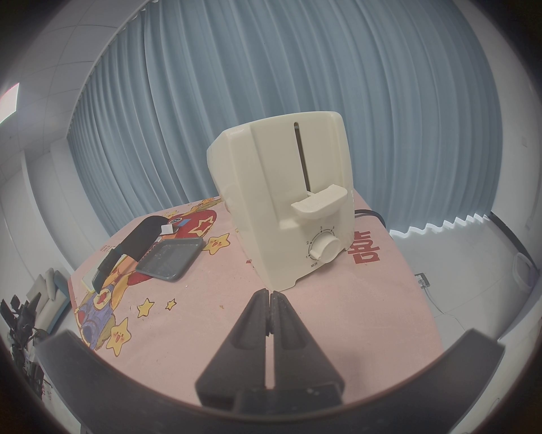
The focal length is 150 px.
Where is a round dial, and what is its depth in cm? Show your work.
Position in the image: (326, 247)
Edges: (314, 259), (335, 236)
Apparent span = sqrt((335 - 314)^2 + (259 - 236)^2) = 31 px
Actual span ≈ 3.0 cm
Distance = focal length * actual span / apparent span = 150 * 3.0 / 31 = 14.5 cm
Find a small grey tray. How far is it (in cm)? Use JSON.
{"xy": [170, 258], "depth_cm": 25.4}
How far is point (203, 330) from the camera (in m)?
0.128
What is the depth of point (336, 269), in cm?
16.1
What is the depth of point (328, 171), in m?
0.124
